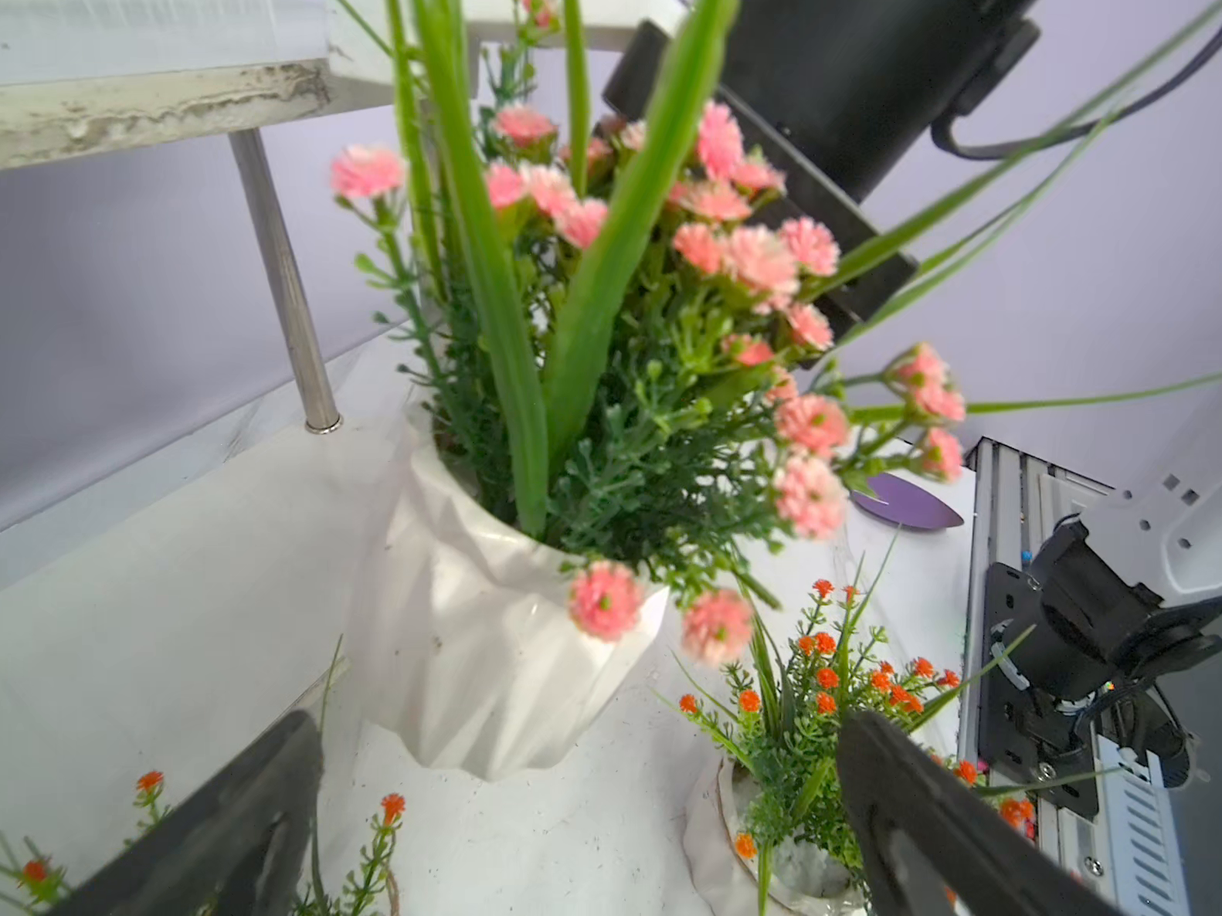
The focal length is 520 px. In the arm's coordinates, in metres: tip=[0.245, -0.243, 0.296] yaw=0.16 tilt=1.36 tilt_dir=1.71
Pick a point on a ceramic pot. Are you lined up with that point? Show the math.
Ceramic pot: pixel (721, 872)
Going straight down, the gripper lands: below the picture
Gap right in the picture ≈ 0.093 m
Gap up in the picture ≈ 0.041 m
Picture right, in the arm's axes = (cos(yaw), sin(yaw)) = (cos(0.16), sin(0.16)) = (0.987, 0.159)
Picture up, in the arm's axes = (-sin(yaw), cos(yaw)) = (-0.159, 0.987)
Move = gap right × picture right + gap up × picture up = 0.093 × (0.987, 0.159) + 0.041 × (-0.159, 0.987) = (0.085, 0.055) m
Goal = tip + move = (0.245, -0.243) + (0.085, 0.055) = (0.330, -0.188) m
Distance to move = √(0.085² + 0.055²) = 0.101 m
Lined up (within 0.02 m)? 0.101 ≥ 0.02, so no
